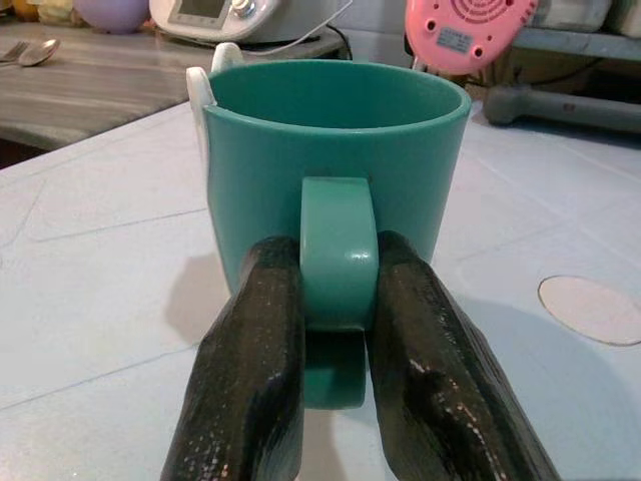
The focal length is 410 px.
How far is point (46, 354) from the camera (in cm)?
15.9
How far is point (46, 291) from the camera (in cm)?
18.8
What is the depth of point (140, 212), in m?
0.249
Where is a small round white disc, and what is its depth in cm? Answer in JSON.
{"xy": [593, 310], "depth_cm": 19.7}
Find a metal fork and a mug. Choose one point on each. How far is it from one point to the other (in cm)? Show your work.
Metal fork: pixel (18, 49), depth ≈ 56.4 cm
Mug: pixel (328, 154), depth ≈ 9.2 cm
Gap in the image plane ≈ 48.0 cm
Depth gap = 56.4 − 9.2 = 47.2 cm
Distance = √(gap in the image plane² + depth gap²) = √(48.0² + 47.2²) = 67.3 cm
